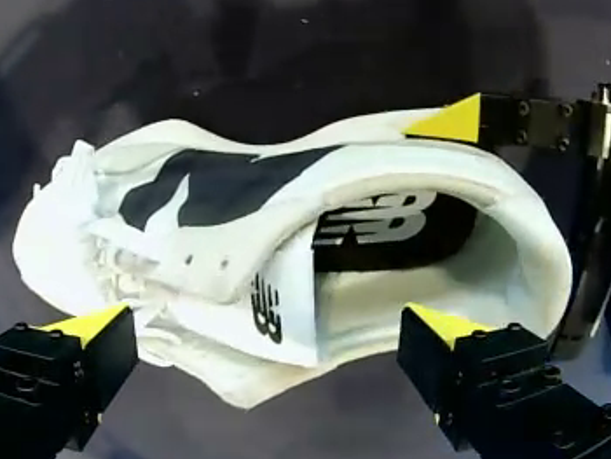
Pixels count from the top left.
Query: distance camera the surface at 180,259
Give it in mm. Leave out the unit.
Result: 121
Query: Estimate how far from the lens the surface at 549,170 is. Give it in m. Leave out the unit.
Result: 0.198
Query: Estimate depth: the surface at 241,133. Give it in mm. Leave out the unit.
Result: 196
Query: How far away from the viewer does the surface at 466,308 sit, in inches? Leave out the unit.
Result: 5.6
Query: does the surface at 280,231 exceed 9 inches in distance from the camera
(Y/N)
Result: N
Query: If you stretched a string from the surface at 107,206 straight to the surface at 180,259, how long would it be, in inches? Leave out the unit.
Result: 2.4
